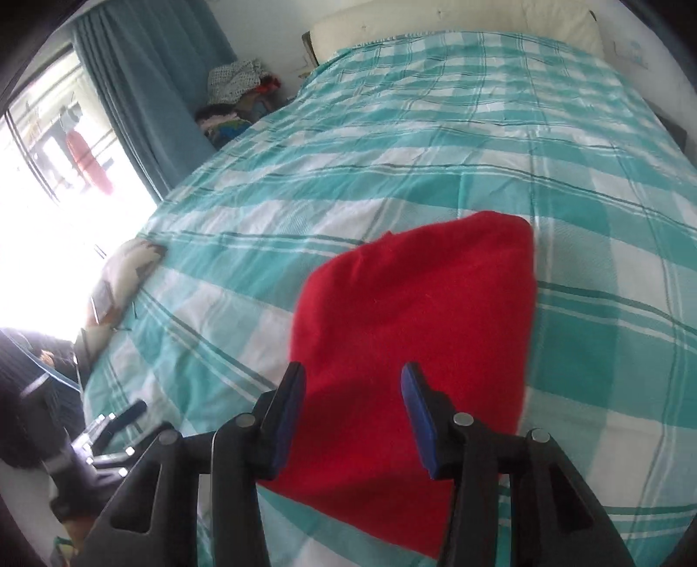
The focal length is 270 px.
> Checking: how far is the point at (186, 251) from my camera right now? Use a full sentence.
The distance between the camera and the point at (186, 251) comes out to 0.473m.
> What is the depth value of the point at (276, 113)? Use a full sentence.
The depth of the point at (276, 113) is 1.023m.
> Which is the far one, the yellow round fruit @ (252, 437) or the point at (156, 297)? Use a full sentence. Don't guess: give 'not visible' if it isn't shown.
not visible
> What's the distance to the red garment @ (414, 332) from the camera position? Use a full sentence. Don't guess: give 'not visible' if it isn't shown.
The range from the camera to the red garment @ (414, 332) is 0.180m.
